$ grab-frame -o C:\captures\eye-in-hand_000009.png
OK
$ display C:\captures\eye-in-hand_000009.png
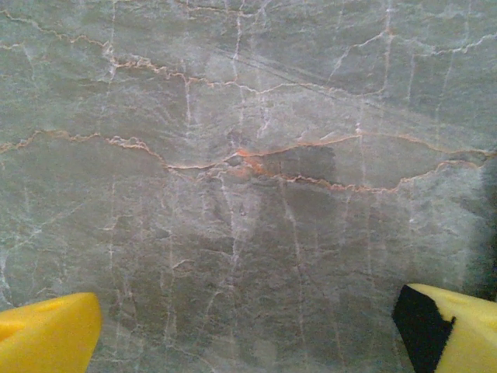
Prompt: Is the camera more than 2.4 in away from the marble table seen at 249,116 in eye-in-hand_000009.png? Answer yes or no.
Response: Yes.

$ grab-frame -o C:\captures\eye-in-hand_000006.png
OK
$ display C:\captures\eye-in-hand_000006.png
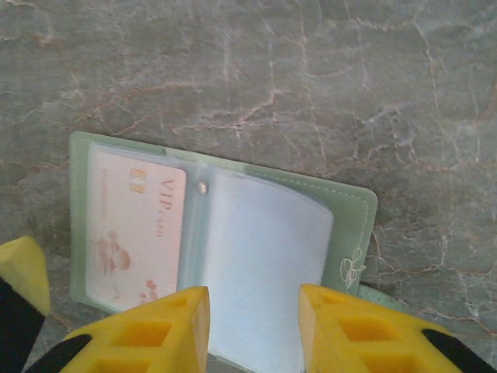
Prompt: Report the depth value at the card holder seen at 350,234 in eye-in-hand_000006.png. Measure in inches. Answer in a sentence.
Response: The depth of the card holder seen at 350,234 in eye-in-hand_000006.png is 5.0 in.

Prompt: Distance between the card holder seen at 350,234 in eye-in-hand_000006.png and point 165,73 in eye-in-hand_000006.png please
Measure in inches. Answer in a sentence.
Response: The actual distance between the card holder seen at 350,234 in eye-in-hand_000006.png and point 165,73 in eye-in-hand_000006.png is close to 4.6 in.

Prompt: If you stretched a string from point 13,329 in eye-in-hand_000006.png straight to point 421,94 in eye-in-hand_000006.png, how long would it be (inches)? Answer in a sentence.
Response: Going straight from point 13,329 in eye-in-hand_000006.png to point 421,94 in eye-in-hand_000006.png covers 7.5 in.

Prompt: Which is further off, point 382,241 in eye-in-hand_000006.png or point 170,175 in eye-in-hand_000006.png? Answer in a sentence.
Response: Comparing point 382,241 in eye-in-hand_000006.png with point 170,175 in eye-in-hand_000006.png, the object at greater depth is point 170,175 in eye-in-hand_000006.png.

